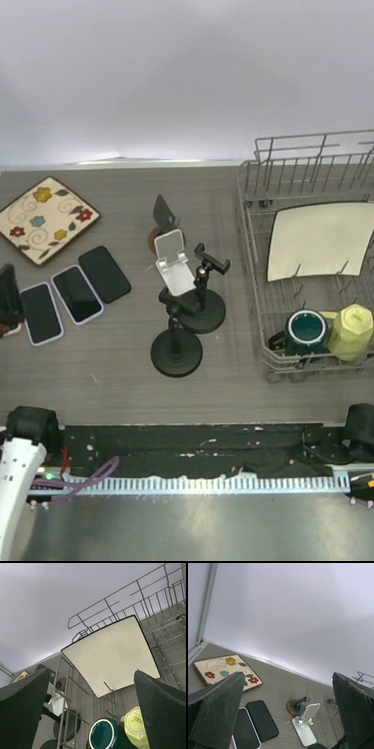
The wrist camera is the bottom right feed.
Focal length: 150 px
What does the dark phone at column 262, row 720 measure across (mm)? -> roughly 71 millimetres
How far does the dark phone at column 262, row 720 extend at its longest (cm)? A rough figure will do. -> roughly 15 centimetres
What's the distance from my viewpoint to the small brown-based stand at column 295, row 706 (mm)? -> roughly 653 millimetres
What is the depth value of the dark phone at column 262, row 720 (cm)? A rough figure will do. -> roughly 53 centimetres
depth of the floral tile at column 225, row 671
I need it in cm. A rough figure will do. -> roughly 63 centimetres
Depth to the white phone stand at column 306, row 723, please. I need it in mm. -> roughly 602 millimetres
